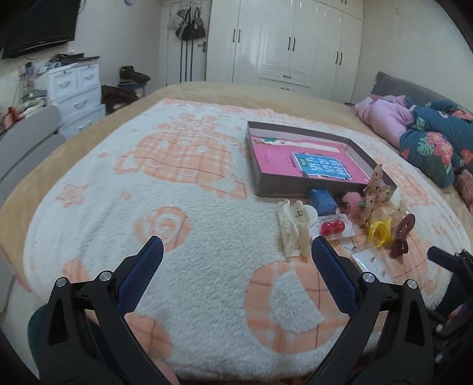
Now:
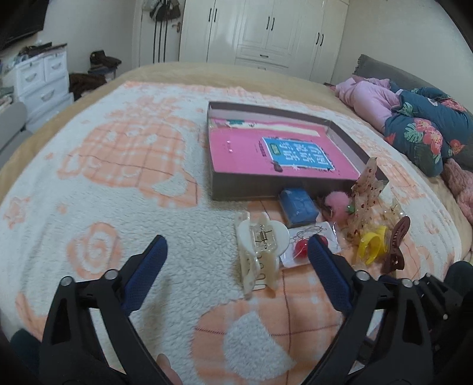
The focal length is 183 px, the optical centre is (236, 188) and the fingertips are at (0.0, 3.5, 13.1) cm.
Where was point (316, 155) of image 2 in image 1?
[336, 167]
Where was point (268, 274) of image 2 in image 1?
[302, 245]
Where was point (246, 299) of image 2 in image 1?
[286, 262]
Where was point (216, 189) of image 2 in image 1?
[261, 188]
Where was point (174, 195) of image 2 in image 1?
[228, 190]
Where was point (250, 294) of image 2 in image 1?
[289, 259]
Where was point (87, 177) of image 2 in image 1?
[148, 174]
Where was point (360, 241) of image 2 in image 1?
[370, 227]
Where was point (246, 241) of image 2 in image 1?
[288, 216]
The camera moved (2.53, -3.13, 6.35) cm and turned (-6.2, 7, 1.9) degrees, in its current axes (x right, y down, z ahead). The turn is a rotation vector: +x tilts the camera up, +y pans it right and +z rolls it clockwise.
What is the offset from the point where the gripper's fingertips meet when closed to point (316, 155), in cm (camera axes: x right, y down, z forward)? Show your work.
Same point in image 1: (336, 167)
Lens distortion: too large to triangulate
Depth by eye ≈ 31.1 cm
Right of the camera ≈ 14.8 cm
Down from the camera ≈ -6.1 cm
Offset = (right, down, depth) - fingertips = (14.8, -6.1, 31.1) - (0.0, 3.5, 13.1) = (14.8, -9.6, 18.0) cm
If I closed now, would that point be between the fingertips? no
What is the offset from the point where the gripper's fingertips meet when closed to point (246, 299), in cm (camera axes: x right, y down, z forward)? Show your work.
Same point in image 1: (286, 262)
Lens distortion: too large to triangulate
Depth by eye ≈ 12.3 cm
Right of the camera ≈ 0.8 cm
Down from the camera ≈ 8.7 cm
Offset = (right, down, depth) - fingertips = (0.8, 8.7, 12.3) - (0.0, 3.5, 13.1) = (0.8, 5.2, -0.8) cm
If I closed now, would that point be between the fingertips? no
